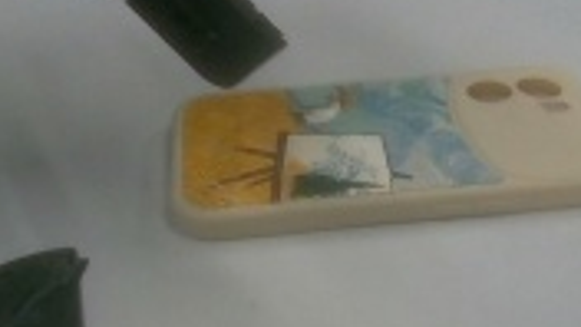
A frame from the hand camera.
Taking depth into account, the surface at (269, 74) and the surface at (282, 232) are 0.109 metres apart.
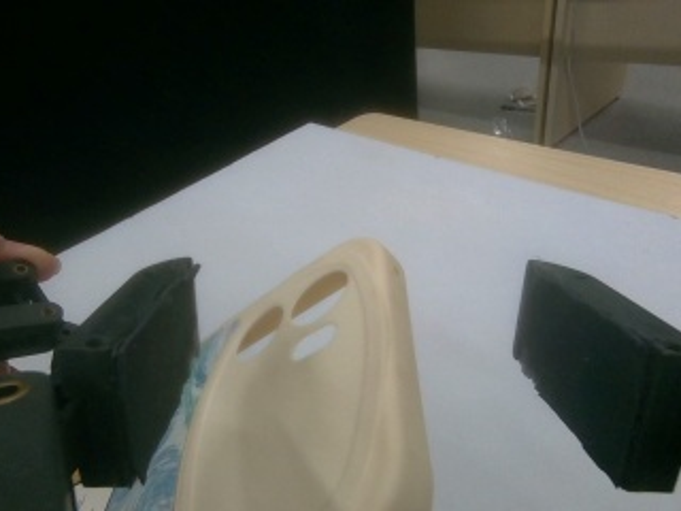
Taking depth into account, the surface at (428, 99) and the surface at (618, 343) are 2.439 metres apart.
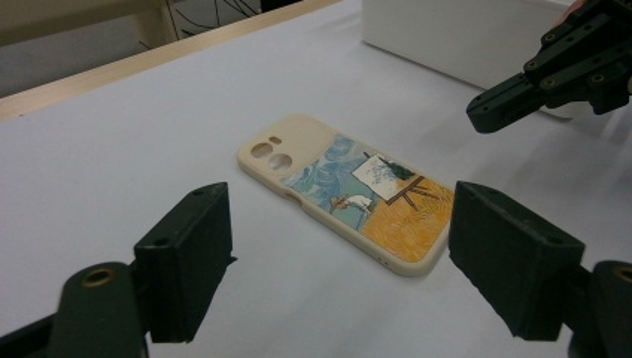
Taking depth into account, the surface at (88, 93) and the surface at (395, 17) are 0.343 metres apart.
